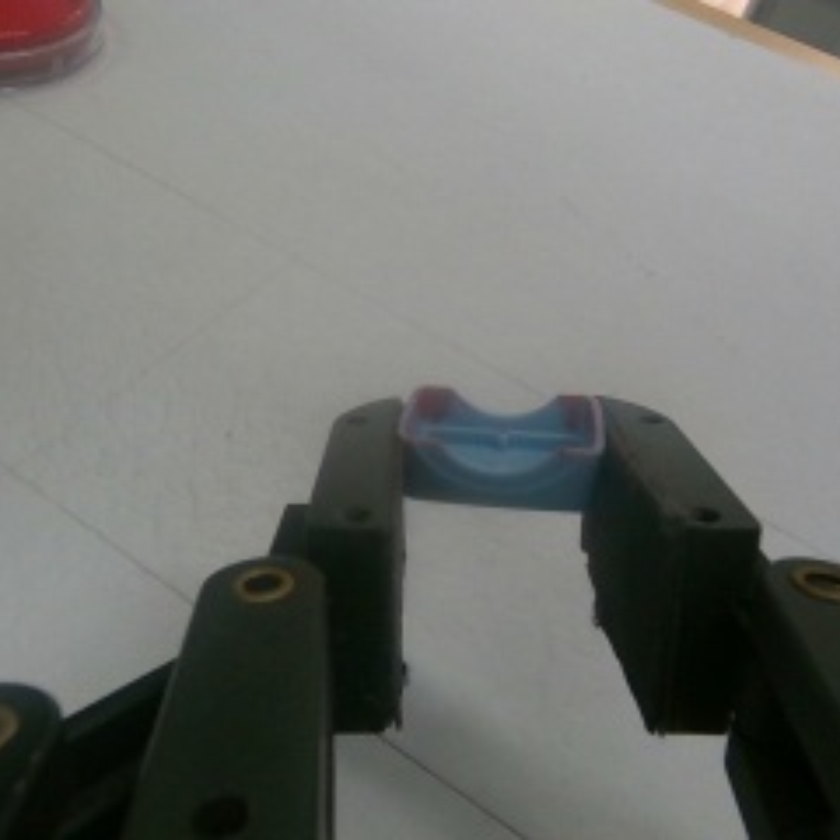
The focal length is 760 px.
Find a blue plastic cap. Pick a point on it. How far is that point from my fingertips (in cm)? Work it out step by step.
Where the fingertips would meet: pixel (489, 463), depth ≈ 11.2 cm
Blue plastic cap: pixel (484, 460), depth ≈ 8.4 cm
Ahead = object depth - fingertip depth = 8.4 - 11.2 = -2.8 cm
Right of the fingertips ≈ -0.3 cm
Down from the fingertips ≈ -0.2 cm
Distance = sqrt(ahead^2 + right^2 + down^2) = sqrt((-2.8)^2 + (-0.3)^2 + (-0.2)^2) = 2.8 cm
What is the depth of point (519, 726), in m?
0.136
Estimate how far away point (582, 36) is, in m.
0.341
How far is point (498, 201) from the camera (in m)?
0.243
